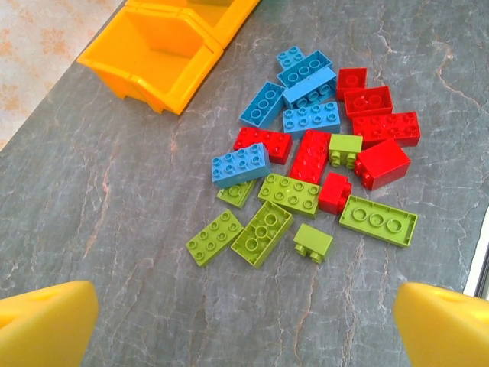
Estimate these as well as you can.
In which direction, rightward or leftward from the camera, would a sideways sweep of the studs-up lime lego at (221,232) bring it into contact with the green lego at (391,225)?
rightward
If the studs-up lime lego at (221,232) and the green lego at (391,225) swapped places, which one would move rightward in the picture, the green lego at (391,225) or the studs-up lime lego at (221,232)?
the studs-up lime lego
